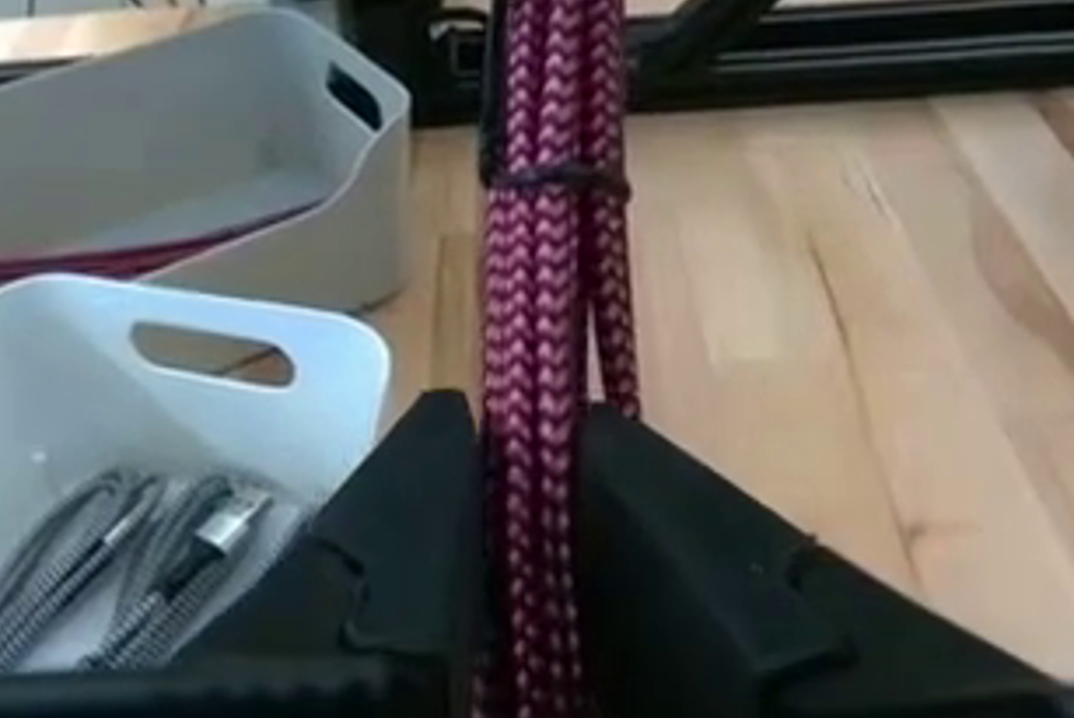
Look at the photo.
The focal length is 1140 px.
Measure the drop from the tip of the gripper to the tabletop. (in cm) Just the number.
20.0
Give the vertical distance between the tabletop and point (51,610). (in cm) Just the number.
1.5
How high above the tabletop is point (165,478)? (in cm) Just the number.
1.5
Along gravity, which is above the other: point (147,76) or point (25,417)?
point (147,76)
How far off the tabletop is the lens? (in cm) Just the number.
27.9
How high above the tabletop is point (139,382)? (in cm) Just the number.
4.8
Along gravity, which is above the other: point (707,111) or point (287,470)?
point (287,470)
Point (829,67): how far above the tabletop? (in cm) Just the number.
1.7
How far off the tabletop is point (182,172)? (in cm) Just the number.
1.8
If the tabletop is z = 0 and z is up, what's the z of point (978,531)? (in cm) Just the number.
0.0
